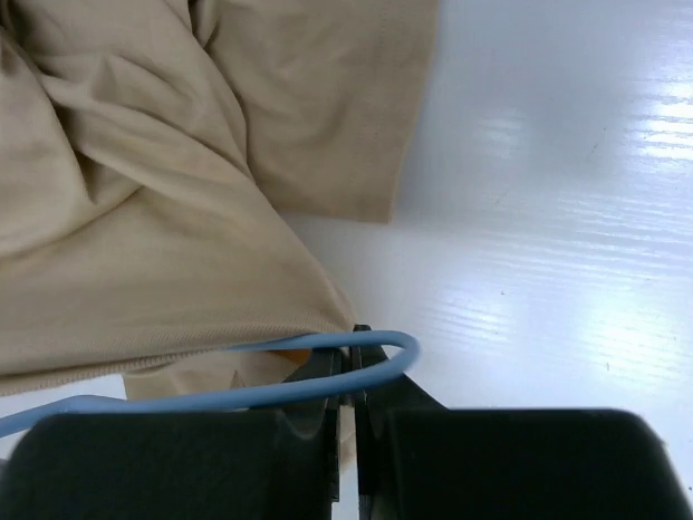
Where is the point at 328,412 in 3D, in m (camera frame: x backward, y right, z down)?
(-0.077, -0.003, 0.027)

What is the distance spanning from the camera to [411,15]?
0.18 metres

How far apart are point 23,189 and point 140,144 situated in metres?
0.05

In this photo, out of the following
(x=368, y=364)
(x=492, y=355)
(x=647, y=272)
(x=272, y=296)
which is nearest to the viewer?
(x=368, y=364)

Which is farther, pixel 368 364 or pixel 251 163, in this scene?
pixel 251 163

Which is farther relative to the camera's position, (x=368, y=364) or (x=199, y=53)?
(x=199, y=53)

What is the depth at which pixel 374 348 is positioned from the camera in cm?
11.4

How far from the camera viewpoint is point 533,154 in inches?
7.40

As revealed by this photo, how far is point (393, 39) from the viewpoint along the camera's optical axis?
0.596 ft

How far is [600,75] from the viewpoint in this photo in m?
0.17

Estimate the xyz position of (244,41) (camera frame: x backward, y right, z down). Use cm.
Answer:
(-18.9, -4.3, -9.3)

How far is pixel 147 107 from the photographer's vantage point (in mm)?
183

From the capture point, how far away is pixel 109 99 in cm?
18.1

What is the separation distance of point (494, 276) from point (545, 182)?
0.05 meters

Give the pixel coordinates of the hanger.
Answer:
(402, 354)

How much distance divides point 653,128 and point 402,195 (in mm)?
106

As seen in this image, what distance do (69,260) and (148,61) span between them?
0.09 m

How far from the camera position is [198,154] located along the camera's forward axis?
0.18 meters
